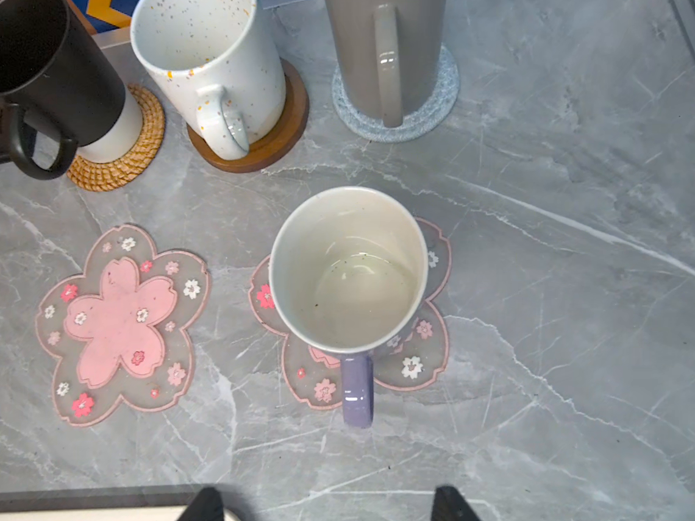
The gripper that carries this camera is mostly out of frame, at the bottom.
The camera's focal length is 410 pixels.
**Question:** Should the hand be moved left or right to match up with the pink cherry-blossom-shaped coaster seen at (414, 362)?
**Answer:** right

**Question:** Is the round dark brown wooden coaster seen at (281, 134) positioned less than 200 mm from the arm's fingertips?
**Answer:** no

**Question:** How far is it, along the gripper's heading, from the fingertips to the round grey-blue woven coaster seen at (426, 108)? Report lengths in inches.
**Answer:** 11.4 in

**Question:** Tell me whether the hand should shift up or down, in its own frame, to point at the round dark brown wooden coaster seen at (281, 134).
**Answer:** up

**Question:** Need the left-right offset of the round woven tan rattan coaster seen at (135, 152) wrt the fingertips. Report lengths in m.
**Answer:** 0.170 m to the left

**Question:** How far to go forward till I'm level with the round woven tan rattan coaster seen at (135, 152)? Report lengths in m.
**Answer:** 0.321 m

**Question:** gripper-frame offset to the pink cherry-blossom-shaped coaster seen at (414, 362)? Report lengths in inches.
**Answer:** 2.5 in to the right / 3.7 in down / 6.5 in forward

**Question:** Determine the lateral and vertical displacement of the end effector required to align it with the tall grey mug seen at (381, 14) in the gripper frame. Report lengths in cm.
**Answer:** 3.5 cm to the right / 10.6 cm up

